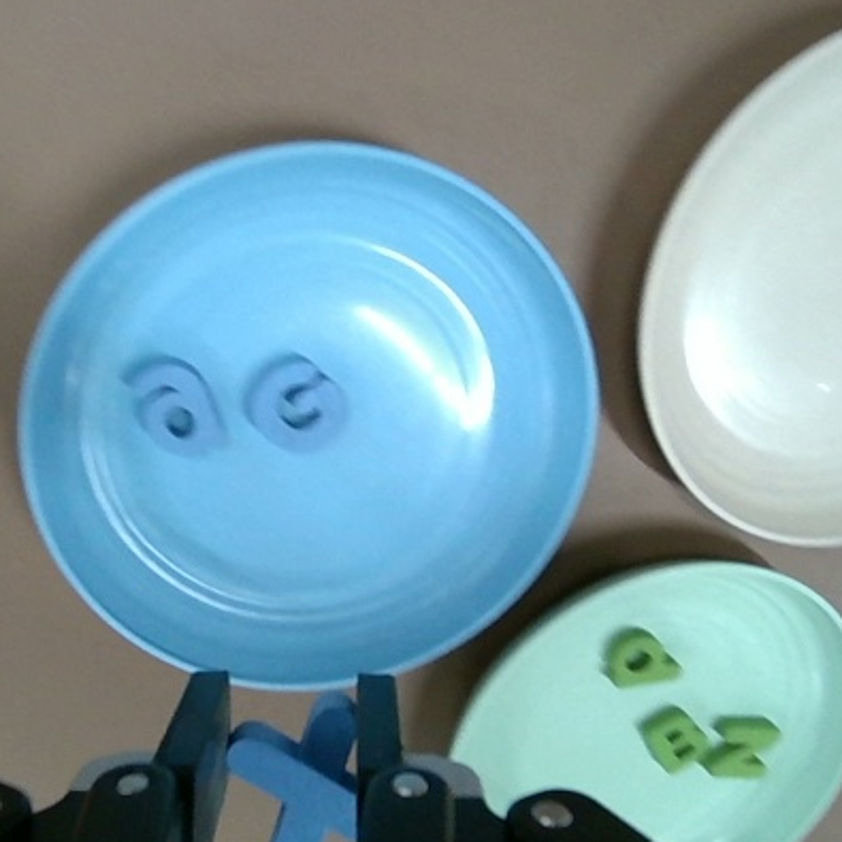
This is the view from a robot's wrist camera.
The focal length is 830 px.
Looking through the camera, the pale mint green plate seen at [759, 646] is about 0.37 meters away.
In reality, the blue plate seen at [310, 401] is 0.19 meters wide.
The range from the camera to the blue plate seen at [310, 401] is 0.29 meters.
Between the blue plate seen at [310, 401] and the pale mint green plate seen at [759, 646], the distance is 0.24 meters.
